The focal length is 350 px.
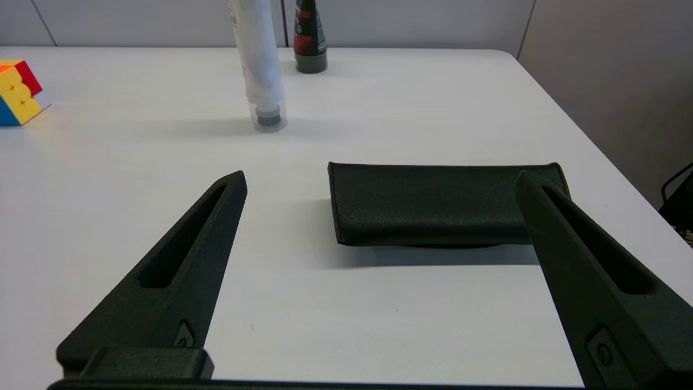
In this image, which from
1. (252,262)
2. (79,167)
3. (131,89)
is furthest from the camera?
(131,89)

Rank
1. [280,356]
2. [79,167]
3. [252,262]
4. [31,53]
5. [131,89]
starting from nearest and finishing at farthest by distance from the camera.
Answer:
[280,356] < [252,262] < [79,167] < [131,89] < [31,53]

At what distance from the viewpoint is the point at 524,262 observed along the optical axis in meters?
0.321

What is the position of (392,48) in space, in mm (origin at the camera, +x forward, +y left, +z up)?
(686, -90, 293)

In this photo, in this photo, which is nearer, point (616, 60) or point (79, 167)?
point (79, 167)

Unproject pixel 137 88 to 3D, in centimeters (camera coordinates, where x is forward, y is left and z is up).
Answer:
(55.7, 33.7, 17.4)

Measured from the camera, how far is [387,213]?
307mm

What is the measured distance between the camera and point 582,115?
2.516 feet

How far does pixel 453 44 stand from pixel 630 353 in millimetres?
717

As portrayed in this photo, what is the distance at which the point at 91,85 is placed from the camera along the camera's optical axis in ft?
1.858

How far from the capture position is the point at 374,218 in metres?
0.303

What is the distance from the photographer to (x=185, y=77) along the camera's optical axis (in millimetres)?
587

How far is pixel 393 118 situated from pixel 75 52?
628mm

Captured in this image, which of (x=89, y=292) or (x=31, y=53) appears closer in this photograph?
(x=89, y=292)

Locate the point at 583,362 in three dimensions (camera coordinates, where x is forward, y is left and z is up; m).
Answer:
(0.088, -0.060, -0.042)

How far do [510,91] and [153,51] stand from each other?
2.137 feet

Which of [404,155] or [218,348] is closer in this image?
[218,348]

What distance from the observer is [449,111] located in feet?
1.689

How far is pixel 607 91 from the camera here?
733 mm

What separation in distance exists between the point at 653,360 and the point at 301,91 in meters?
0.549

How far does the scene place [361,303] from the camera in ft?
0.952

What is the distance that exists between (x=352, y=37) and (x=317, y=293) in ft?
1.802

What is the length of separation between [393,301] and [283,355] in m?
0.097
